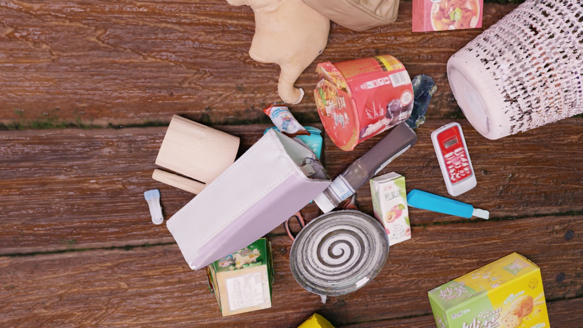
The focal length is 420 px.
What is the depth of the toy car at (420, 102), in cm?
70.6
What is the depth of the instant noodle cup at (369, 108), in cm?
63.9
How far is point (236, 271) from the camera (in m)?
0.64
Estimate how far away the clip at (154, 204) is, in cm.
67.4
